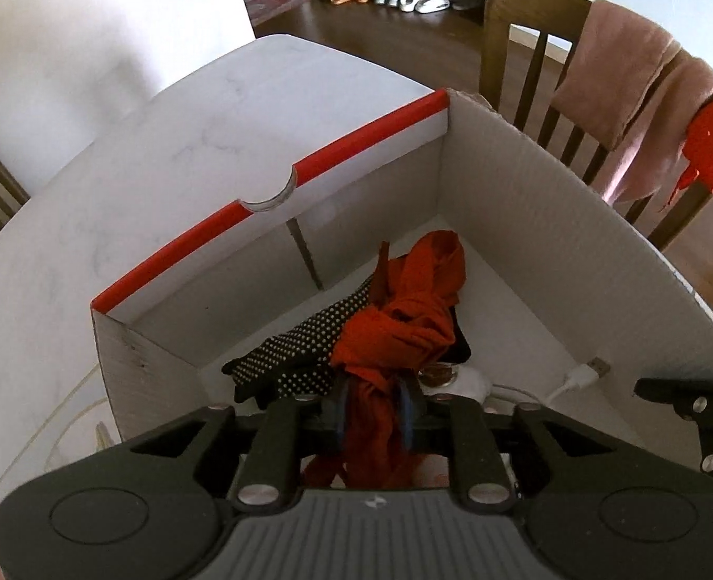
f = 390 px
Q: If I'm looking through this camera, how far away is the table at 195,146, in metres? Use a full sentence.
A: From where the picture was taken, the table at 195,146 is about 0.346 m away.
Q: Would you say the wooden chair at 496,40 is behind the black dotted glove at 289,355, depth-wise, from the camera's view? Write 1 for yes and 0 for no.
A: 1
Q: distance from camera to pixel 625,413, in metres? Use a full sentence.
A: In this image, the depth of pixel 625,413 is roughly 0.187 m.
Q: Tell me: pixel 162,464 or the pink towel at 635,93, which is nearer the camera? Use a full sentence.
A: For pixel 162,464 versus the pink towel at 635,93, closer to the camera is pixel 162,464.
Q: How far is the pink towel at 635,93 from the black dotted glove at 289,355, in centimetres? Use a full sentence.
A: The distance of the pink towel at 635,93 from the black dotted glove at 289,355 is about 54.4 cm.
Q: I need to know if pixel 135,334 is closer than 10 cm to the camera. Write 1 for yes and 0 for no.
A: 0
